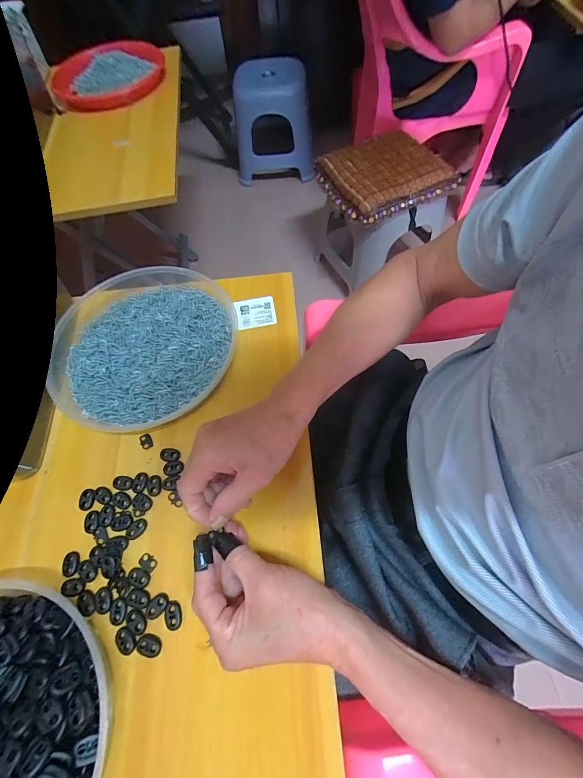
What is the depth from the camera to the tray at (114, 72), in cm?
74.0
